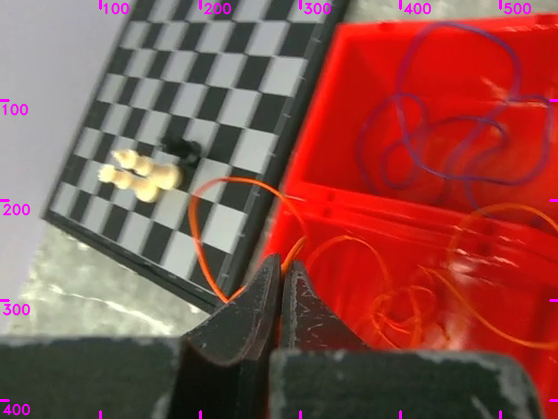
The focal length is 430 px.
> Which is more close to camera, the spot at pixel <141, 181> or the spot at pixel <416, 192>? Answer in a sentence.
The spot at pixel <416, 192> sits closer.
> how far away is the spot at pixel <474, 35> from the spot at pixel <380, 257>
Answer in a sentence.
It comes to 15.2 cm.
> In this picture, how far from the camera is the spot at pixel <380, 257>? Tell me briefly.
Somewhere near 29.9 cm.
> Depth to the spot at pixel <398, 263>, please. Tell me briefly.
Estimated at 29.2 cm.
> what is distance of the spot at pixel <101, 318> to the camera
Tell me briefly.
45.3 cm.
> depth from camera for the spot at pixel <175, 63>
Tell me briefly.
Approximately 46.8 cm.
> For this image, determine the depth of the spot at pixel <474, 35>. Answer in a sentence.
Its depth is about 23.1 cm.
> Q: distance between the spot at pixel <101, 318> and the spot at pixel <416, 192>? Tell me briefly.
Estimated: 34.6 cm.
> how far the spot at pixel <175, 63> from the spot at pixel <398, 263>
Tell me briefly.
Looks like 32.7 cm.
